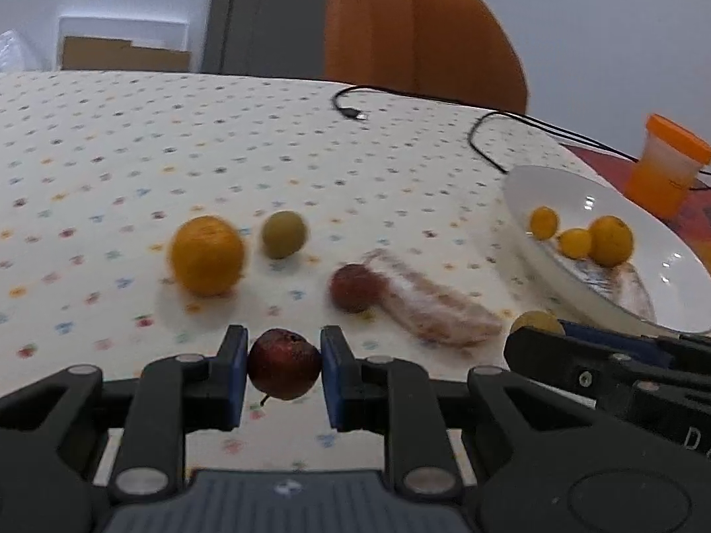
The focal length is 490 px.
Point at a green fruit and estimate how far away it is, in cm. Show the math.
Position in the image: (286, 228)
Endpoints: (262, 244), (305, 223)
Apparent size = √((305 − 262)² + (244 − 223)²) = 48 px
Physical size ≈ 2.6 cm
Depth = focal length × physical size / apparent size = 490 × 2.6 / 48 = 26.5 cm
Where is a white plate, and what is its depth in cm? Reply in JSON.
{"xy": [675, 297], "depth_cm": 29.8}
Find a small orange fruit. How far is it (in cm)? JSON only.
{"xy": [576, 240], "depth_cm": 32.1}
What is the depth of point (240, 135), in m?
0.405
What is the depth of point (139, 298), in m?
0.230
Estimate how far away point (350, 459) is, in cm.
17.8
